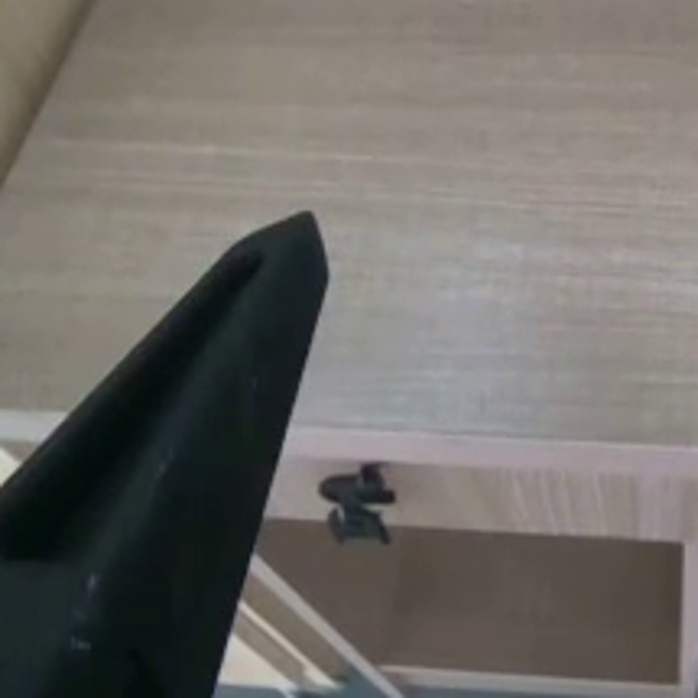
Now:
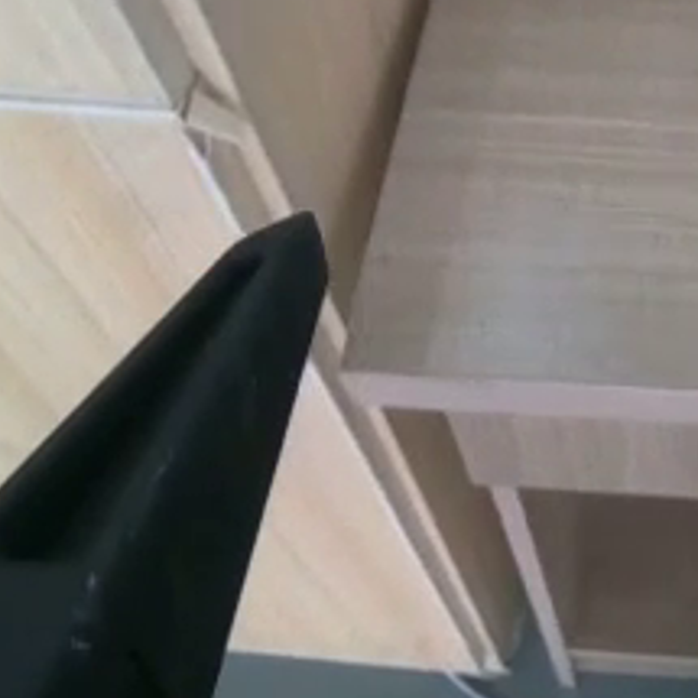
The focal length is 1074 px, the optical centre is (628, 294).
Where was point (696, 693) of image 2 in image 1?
out of view
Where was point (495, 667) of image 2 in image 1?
[323, 682]
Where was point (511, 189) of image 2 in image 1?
[111, 219]
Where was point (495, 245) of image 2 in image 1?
[82, 275]
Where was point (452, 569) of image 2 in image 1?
hidden
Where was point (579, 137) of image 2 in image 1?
[192, 166]
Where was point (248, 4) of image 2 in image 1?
out of view
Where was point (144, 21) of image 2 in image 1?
out of view
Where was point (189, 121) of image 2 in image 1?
out of view
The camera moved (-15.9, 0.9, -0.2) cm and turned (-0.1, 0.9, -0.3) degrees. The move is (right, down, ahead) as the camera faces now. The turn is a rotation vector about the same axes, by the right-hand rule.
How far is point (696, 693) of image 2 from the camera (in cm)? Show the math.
Same point in image 1: out of view, so can't triangulate
Estimated depth ≈ 91.9 cm
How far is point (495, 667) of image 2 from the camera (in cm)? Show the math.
Same point in image 1: (323, 682)
Lens distortion: small
Corrected for the turn = (323, 682) rotated by (0.1, -0.9, 0.3) degrees = (303, 680)
Parallax in x = 303 - 495 = -192 px
Pixels from centre = 303 - 628 = -325 px
Depth = (focal length · move right - pixels from centre · move ahead) / parallax = (1074 · (-15.9) - (-325) · (-0.2)) / (-192) = (-17076.6 - 65) / (-192) = -17141.6 / (-192) = 89.3 cm
